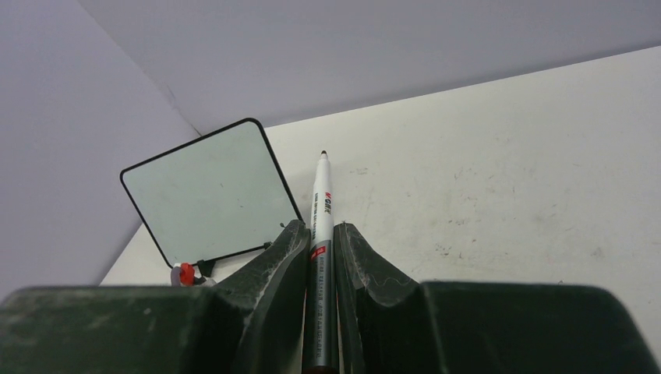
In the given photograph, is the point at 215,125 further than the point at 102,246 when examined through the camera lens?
Yes

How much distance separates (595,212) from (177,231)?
63.7 centimetres

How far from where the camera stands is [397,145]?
25.49 inches

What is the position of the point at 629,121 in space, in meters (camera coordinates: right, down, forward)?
(0.424, -0.091, 0.470)

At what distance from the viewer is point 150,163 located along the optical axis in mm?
575

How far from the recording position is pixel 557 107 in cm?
54.1

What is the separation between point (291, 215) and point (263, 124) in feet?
1.530

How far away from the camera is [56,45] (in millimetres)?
739

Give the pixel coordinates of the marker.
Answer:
[322,199]

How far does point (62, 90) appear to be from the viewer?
743mm

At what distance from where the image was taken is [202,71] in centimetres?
85.3

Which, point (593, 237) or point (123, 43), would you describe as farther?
point (123, 43)

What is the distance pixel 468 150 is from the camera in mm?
560

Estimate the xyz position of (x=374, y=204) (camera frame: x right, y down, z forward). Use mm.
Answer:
(78, 30, 571)

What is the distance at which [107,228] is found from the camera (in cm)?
80.8

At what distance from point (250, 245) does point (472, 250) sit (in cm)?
35.6

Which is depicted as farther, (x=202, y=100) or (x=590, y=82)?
(x=202, y=100)

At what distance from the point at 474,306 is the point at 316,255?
0.093m
